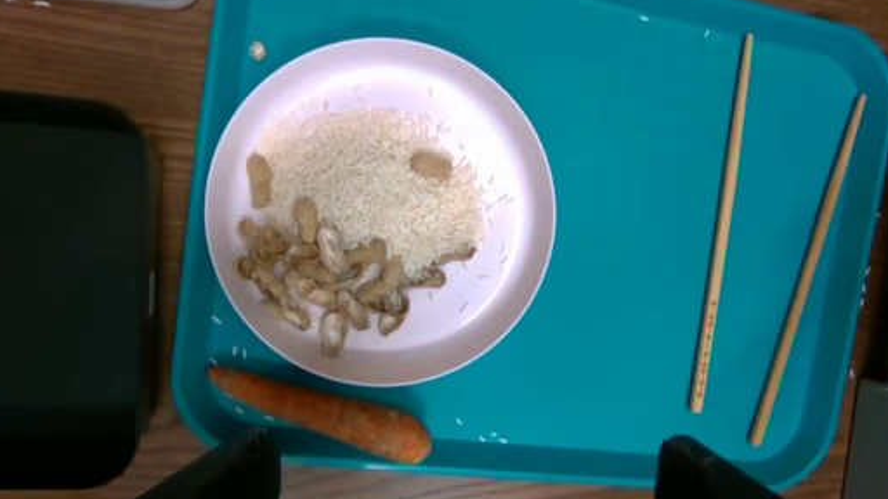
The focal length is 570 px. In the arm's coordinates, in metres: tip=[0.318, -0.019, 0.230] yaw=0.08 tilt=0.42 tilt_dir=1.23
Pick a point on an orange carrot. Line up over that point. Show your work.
Orange carrot: at (377, 428)
Going straight down, the gripper lands at: (395, 291)
Gap right in the image ≈ -0.011 m
Gap up in the image ≈ -0.073 m
Image right, in the arm's axes = (cos(yaw), sin(yaw)) = (cos(0.08), sin(0.08)) = (0.997, 0.080)
Image up, in the arm's axes = (-sin(yaw), cos(yaw)) = (-0.080, 0.997)
Move = gap right · image right + gap up · image up = -0.011 · (0.997, 0.080) + (-0.073) · (-0.080, 0.997) = (-0.005, -0.074) m
Goal = tip + move = (0.318, -0.019) + (-0.005, -0.074) = (0.313, -0.093) m
Distance to move = √((-0.005)² + (-0.074)²) = 0.074 m
Lined up before the move (within 0.02 m)? 0.074 ≥ 0.02, so no
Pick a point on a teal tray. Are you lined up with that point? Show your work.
Teal tray: at (604, 42)
Going straight down, the gripper lands at: (395, 291)
Gap right in the image ≈ 0.124 m
Gap up in the image ≈ 0.146 m
Image right, in the arm's axes = (cos(yaw), sin(yaw)) = (cos(0.08), sin(0.08)) = (0.997, 0.080)
Image up, in the arm's axes = (-sin(yaw), cos(yaw)) = (-0.080, 0.997)
Move = gap right · image right + gap up · image up = 0.124 · (0.997, 0.080) + 0.146 · (-0.080, 0.997) = (0.112, 0.155) m
Goal = tip + move = (0.318, -0.019) + (0.112, 0.155) = (0.430, 0.136) m
Distance to move = √(0.112² + 0.155²) = 0.191 m
Lined up (within 0.02 m)? 0.191 ≥ 0.02, so no
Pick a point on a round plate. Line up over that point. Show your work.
Round plate: at (370, 73)
Going straight down, the gripper lands at: (395, 291)
Gap right in the image ≈ -0.014 m
Gap up in the image ≈ 0.118 m
Image right, in the arm's axes = (cos(yaw), sin(yaw)) = (cos(0.08), sin(0.08)) = (0.997, 0.080)
Image up, in the arm's axes = (-sin(yaw), cos(yaw)) = (-0.080, 0.997)
Move = gap right · image right + gap up · image up = -0.014 · (0.997, 0.080) + 0.118 · (-0.080, 0.997) = (-0.023, 0.117) m
Goal = tip + move = (0.318, -0.019) + (-0.023, 0.117) = (0.295, 0.098) m
Distance to move = √((-0.023)² + 0.117²) = 0.119 m
Lined up before the move (within 0.02 m)? 0.119 ≥ 0.02, so no
